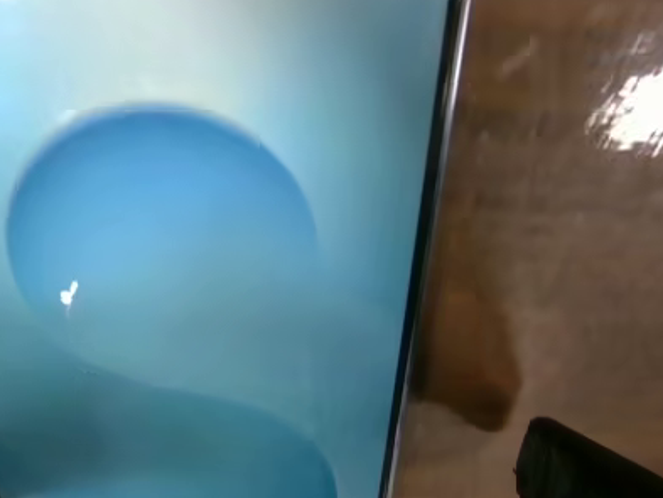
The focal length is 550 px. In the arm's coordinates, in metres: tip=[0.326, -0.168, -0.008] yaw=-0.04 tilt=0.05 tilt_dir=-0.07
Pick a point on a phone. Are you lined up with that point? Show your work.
Phone: at (149, 117)
Spot straight below the gripper: (255, 446)
Error right in the picture ≈ -0.012 m
Error up in the picture ≈ 0.058 m
Picture right, in the arm's axes = (cos(yaw), sin(yaw)) = (cos(-0.04), sin(-0.04)) = (0.999, -0.040)
Picture up, in the arm's axes = (-sin(yaw), cos(yaw)) = (0.040, 0.999)
Move = error right × picture right + error up × picture up = -0.012 × (0.999, -0.040) + 0.058 × (0.040, 0.999) = (-0.010, 0.058) m
New position = tip + move = (0.326, -0.168) + (-0.010, 0.058) = (0.316, -0.110) m
Distance to move = √((-0.010)² + 0.058²) = 0.059 m
Lined up (within 0.02 m)? 0.059 ≥ 0.02, so no
